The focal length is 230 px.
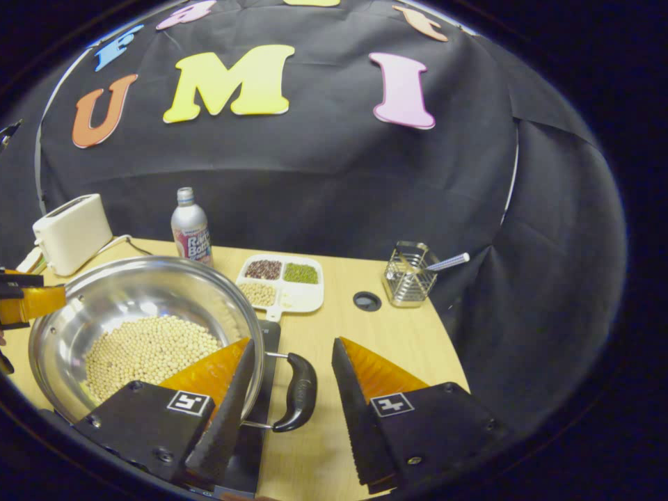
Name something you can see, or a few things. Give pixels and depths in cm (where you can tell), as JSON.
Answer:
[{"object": "pot", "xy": [124, 292], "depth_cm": 19.3}, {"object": "cooktop", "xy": [271, 342], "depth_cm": 24.6}, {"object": "wire holder", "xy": [408, 275]}]

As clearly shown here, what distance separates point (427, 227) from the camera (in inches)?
25.01

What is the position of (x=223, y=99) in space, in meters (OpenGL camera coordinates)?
(-0.268, 0.474, -0.410)

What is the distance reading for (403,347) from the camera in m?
0.309

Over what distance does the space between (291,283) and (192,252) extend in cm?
19.4

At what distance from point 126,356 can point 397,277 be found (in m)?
0.443

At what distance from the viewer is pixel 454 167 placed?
0.540 meters

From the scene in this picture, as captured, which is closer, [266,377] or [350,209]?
[266,377]

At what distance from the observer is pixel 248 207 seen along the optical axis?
1.890ft

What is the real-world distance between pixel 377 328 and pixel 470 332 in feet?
2.111

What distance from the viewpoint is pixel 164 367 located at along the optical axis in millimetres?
153

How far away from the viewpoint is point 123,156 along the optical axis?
0.391 m

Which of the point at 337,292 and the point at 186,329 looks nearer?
the point at 186,329

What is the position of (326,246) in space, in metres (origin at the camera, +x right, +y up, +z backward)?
(-0.021, 0.013, -0.664)

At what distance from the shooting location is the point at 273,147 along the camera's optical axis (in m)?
0.500

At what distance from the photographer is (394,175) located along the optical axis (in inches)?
21.96

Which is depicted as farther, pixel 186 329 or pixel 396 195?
pixel 396 195

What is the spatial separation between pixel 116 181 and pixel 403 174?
0.902 m
